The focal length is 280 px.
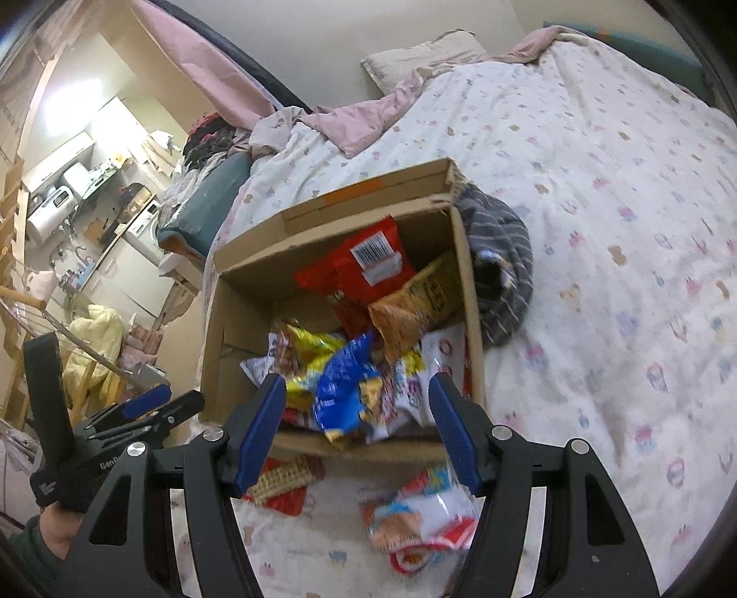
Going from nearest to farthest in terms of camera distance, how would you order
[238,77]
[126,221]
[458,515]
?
[458,515], [238,77], [126,221]

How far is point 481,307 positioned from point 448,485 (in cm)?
16.3

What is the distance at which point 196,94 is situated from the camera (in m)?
1.034

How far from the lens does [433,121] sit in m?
0.544

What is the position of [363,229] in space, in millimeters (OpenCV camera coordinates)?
(6, -64, 232)

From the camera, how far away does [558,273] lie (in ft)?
0.796

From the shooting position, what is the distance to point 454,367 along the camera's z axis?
0.217 meters

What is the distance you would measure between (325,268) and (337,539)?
26.1 centimetres

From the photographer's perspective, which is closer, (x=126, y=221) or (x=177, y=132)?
(x=126, y=221)

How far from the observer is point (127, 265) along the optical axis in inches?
76.79

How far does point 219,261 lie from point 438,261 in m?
0.262

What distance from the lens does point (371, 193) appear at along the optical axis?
0.391 metres

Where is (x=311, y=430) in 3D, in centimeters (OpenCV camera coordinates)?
(-4.5, 12.3, 25.9)

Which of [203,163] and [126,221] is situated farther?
[126,221]

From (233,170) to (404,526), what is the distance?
0.871 meters

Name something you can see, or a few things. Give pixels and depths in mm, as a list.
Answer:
- white-red pack (424,525): 136 mm

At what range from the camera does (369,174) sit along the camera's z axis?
56.6cm

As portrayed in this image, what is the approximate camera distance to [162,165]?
86.27 inches
